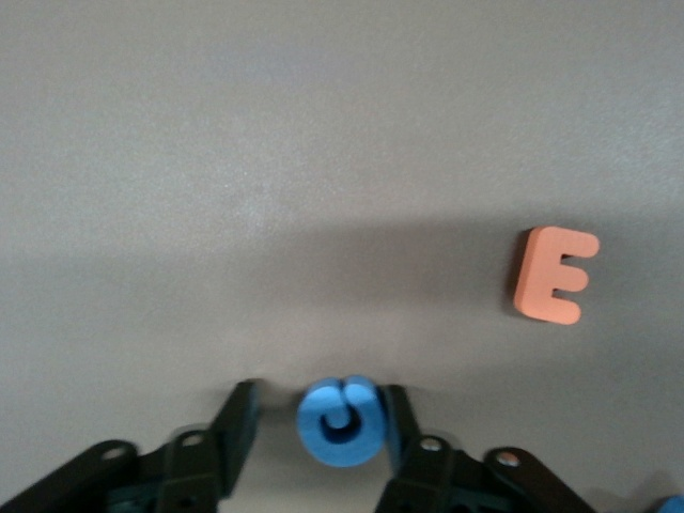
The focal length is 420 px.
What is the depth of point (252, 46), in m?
0.144
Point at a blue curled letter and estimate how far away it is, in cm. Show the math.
Location: (340, 416)
Endpoints: (297, 426), (384, 418)
Size in pixels = √((384 - 297)² + (426 - 418)²) = 87 px
True size ≈ 3.1 cm
Distance from the camera = focal length · true size / size in pixels = 420 · 3.1 / 87 = 15.0 cm
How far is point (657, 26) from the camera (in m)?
0.136
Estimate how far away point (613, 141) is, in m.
0.140
